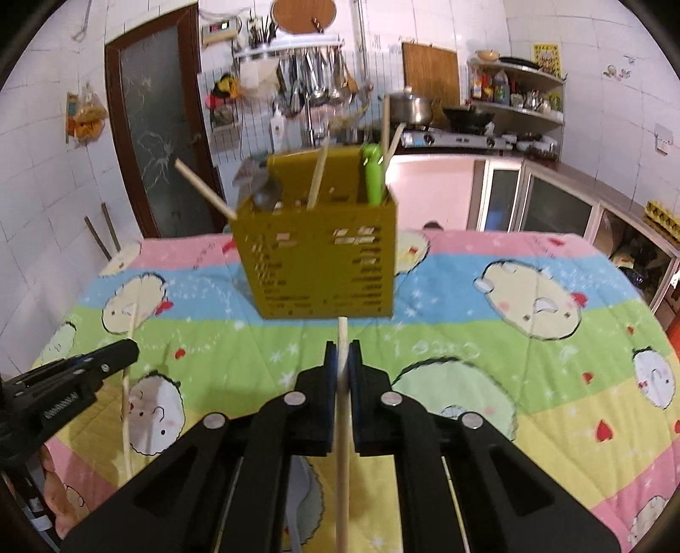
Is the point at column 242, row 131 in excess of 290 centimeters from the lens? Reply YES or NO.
NO.
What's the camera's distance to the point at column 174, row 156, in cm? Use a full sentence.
The range from the camera to the point at column 174, row 156 is 120.4 centimeters.
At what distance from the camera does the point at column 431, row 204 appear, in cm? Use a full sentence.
The point at column 431, row 204 appears at a camera distance of 124.7 centimeters.
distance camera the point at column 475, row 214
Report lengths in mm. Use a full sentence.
Relative to the camera, the point at column 475, row 214 sits at a depth of 1306 millimeters.
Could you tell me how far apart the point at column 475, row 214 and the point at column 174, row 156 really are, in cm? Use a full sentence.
The straight-line distance between the point at column 475, row 214 and the point at column 174, row 156 is 179.1 centimeters.
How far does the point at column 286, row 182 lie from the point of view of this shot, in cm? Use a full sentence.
Relative to the camera, the point at column 286, row 182 sits at a depth of 27.0 centimeters.
